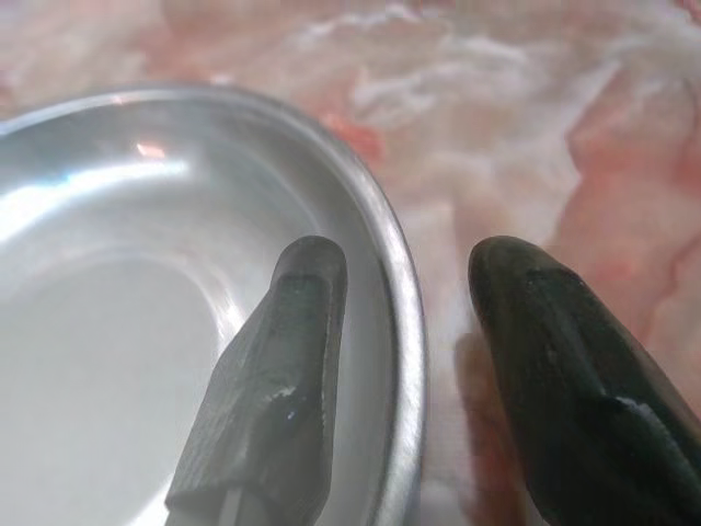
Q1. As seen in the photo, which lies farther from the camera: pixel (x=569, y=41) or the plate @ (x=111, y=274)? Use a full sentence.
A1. Of pixel (x=569, y=41) and the plate @ (x=111, y=274), the more distant from the viewpoint is pixel (x=569, y=41).

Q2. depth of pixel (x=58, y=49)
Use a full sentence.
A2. The camera sees pixel (x=58, y=49) at a depth of 26.1 cm.

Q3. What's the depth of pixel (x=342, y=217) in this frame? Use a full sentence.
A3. The camera's distance to pixel (x=342, y=217) comes out to 12.5 cm.

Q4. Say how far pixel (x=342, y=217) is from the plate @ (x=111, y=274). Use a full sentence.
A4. Measured in 3D, the distance from pixel (x=342, y=217) to the plate @ (x=111, y=274) is 8.2 cm.

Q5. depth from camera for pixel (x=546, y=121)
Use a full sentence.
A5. From where the picture was taken, pixel (x=546, y=121) is about 16.4 cm away.

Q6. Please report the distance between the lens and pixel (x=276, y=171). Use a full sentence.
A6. Pixel (x=276, y=171) lies at roughly 14.3 cm from the camera.

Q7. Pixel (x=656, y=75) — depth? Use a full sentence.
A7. Pixel (x=656, y=75) is at a depth of 17.0 cm.

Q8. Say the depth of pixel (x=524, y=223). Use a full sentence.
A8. Relative to the camera, pixel (x=524, y=223) sits at a depth of 13.7 cm.

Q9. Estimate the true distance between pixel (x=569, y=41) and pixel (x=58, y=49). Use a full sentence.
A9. In the real scene, pixel (x=569, y=41) and pixel (x=58, y=49) are separated by 27.8 cm, point to point.

